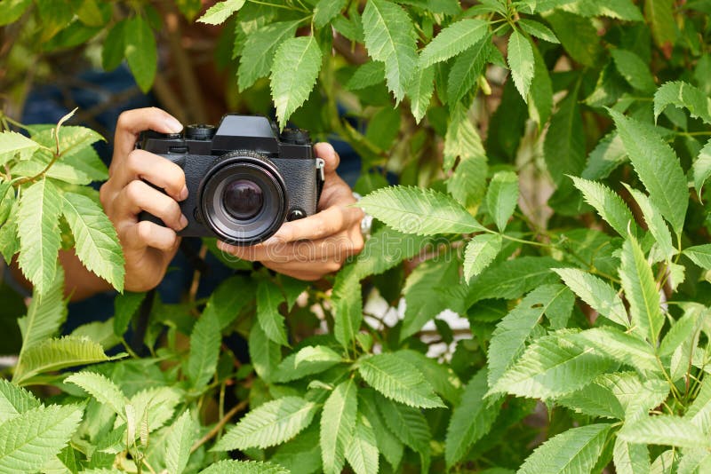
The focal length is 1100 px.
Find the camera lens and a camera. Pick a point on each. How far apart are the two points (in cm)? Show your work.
Camera lens: at (243, 198), depth ≈ 77.1 cm
Camera: at (241, 176), depth ≈ 76.4 cm
Difference in the image plane ≈ 1.5 cm
Depth difference = 77.1 − 76.4 = 0.7 cm
Straight-line distance = √(difference in the image plane² + depth difference²) = √(1.5² + 0.7²) = 1.7 cm
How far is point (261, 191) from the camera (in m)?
0.771
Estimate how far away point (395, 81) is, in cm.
67.9
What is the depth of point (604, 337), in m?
0.589
